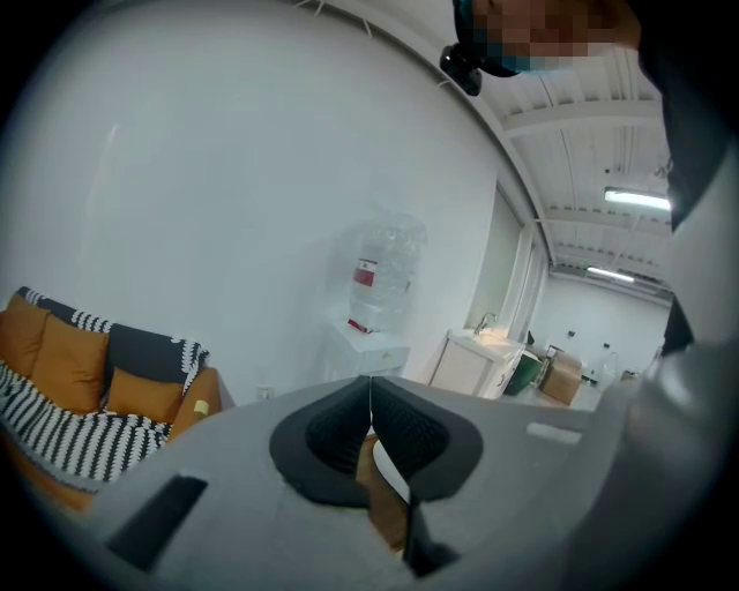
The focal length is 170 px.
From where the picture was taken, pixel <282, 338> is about 0.76 m away.
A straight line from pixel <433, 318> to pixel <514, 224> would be 2.59 m long.
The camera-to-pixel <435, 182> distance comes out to 1.00 m.
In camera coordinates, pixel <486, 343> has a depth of 1.49 m.
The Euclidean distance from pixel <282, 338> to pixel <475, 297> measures 2.04 m.
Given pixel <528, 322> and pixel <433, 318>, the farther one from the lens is pixel <528, 322>.
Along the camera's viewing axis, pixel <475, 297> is 1.91 m out.
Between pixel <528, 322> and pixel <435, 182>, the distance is 4.70 m.
